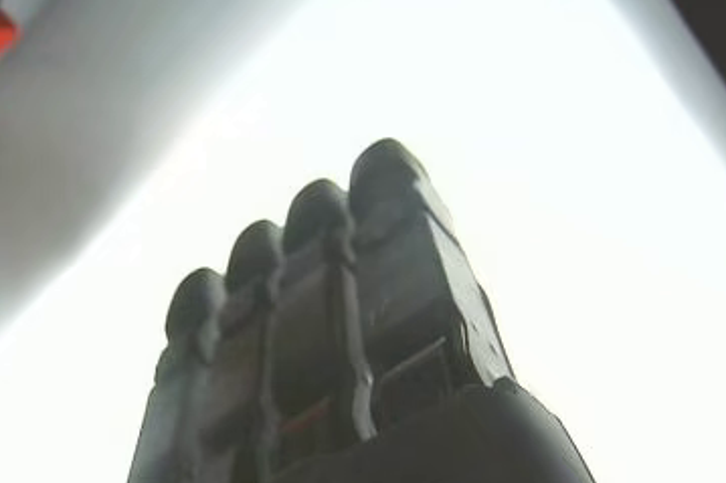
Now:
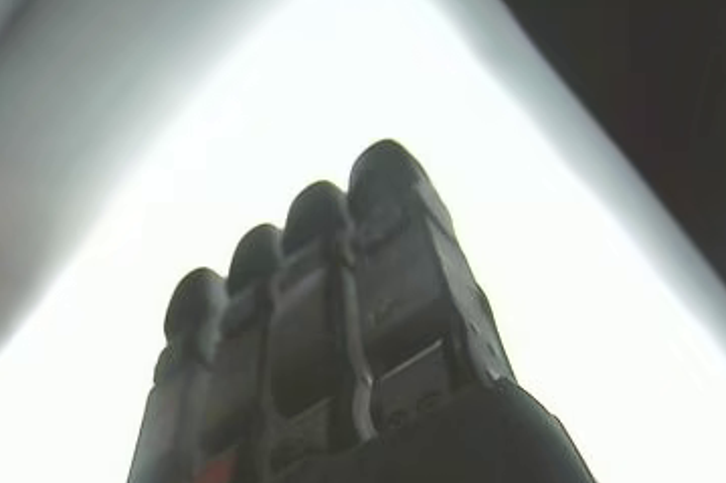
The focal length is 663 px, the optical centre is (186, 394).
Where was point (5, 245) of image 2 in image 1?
[84, 159]
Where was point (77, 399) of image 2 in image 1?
[143, 322]
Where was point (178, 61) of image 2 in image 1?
out of view
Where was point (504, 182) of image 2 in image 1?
[605, 122]
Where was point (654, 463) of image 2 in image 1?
[720, 419]
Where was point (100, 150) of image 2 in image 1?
[191, 64]
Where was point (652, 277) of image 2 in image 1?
out of view
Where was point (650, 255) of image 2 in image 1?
out of view
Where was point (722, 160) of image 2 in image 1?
out of view
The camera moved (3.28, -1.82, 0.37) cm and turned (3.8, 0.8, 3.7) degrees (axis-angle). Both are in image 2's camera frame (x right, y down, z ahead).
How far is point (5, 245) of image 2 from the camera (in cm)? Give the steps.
Same point in image 1: (84, 159)
Lens distortion: small
Corrected for the turn = (84, 159) rotated by (-3.8, -0.8, -3.7) degrees = (63, 214)
Parallax in x = 63 − 5 = 58 px
Pixels from centre = 63 − 186 = -123 px
Depth = (focal length × move right − pixels from centre × move ahead) / parallax = (663 × 3.28 − (-123) × 0.37) / 58 = (2174.64 − (-45.51)) / 58 = 2220.15 / 58 = 38.3 cm
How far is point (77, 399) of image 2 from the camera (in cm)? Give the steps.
Same point in image 1: (143, 322)
Lens distortion: small
Corrected for the turn = (143, 322) rotated by (-3.8, -0.8, -3.7) degrees = (131, 369)
Parallax in x = 131 − 77 = 54 px
Pixels from centre = 131 − 186 = -55 px
Depth = (focal length × move right − pixels from centre × move ahead) / parallax = (663 × 3.28 − (-55) × 0.37) / 54 = (2174.64 − (-20.35)) / 54 = 2194.99 / 54 = 40.6 cm
